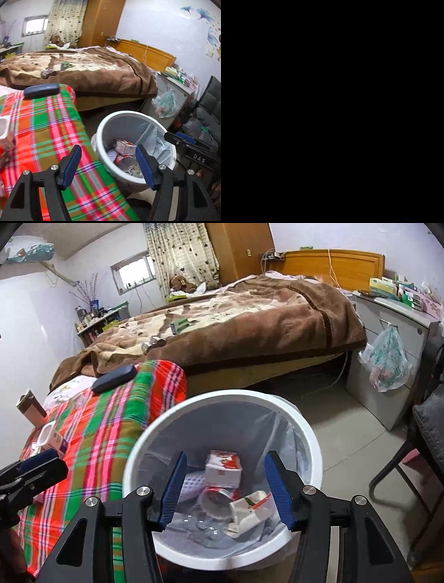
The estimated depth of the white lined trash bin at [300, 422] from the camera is 202 millimeters.
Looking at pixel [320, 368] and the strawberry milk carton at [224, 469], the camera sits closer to the strawberry milk carton at [224, 469].
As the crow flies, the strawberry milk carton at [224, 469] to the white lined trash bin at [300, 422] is 121 millimeters.
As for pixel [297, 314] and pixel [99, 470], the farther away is pixel [297, 314].
